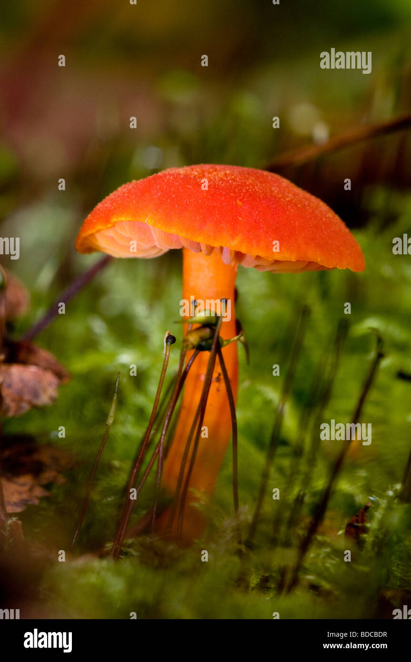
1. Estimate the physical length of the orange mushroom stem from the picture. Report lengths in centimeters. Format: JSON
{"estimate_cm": 2.5}
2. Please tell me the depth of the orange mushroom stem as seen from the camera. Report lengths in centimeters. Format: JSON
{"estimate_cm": 5.0}
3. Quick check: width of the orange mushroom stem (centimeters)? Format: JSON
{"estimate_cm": 0.4}
